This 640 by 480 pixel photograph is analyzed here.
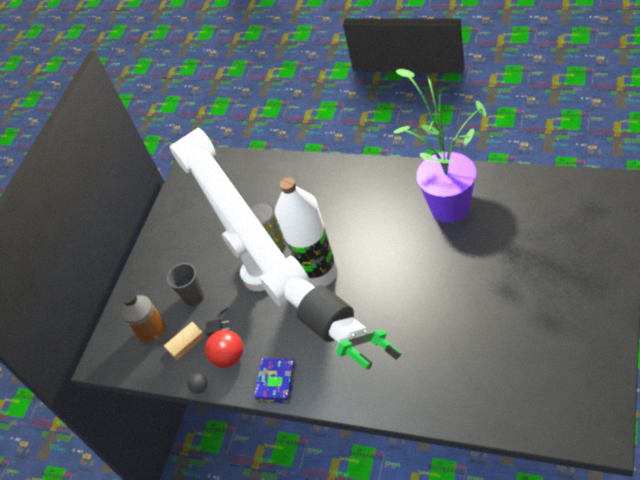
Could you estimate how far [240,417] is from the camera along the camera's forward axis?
102.64 inches

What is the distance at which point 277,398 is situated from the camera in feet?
5.460

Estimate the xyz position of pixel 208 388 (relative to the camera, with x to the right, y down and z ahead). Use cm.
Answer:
(-23.7, 31.6, 173.8)

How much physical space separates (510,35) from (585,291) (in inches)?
79.12

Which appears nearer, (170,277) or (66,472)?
(170,277)

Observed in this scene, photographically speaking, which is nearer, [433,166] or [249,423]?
[433,166]

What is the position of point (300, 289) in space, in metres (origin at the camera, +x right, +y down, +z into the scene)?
(-0.034, 0.087, 1.440)

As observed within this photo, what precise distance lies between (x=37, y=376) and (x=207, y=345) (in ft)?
1.546

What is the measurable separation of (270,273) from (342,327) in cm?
17.8

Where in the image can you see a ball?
(197,383)

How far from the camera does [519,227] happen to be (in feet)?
5.998

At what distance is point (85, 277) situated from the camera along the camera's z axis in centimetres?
206.2

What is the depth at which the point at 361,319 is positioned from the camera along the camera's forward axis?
1765 mm

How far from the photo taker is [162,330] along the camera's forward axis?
5.995ft

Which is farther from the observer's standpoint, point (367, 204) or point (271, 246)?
point (367, 204)

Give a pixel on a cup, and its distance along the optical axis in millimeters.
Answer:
[186, 283], 1885 millimeters

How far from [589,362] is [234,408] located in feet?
2.372

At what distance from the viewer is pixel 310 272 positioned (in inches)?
70.48

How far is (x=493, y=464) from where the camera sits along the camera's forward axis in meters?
2.352
